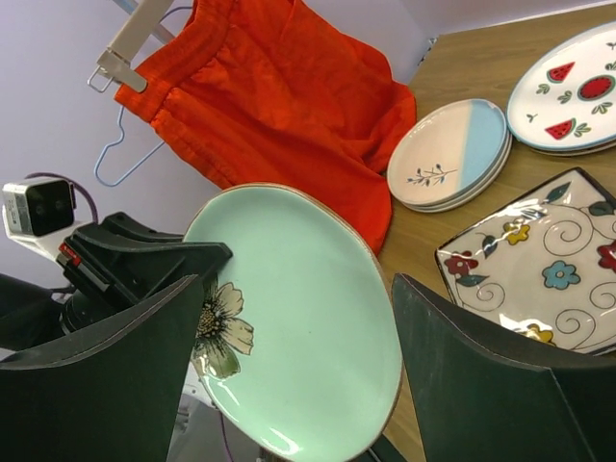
**In the wrist camera image, does the round plate located at (298, 356) need to be moved right or left to be at the floral plate located at (533, 269)?**
right

**What vertical direction in the picture is the floral plate located at (533, 269) from the round plate located at (298, 356), up or down?**
up

**If the robot picked up the floral plate located at (533, 269) and set it down at the round plate located at (298, 356), would the object move farther from the camera or closer to the camera?**
closer

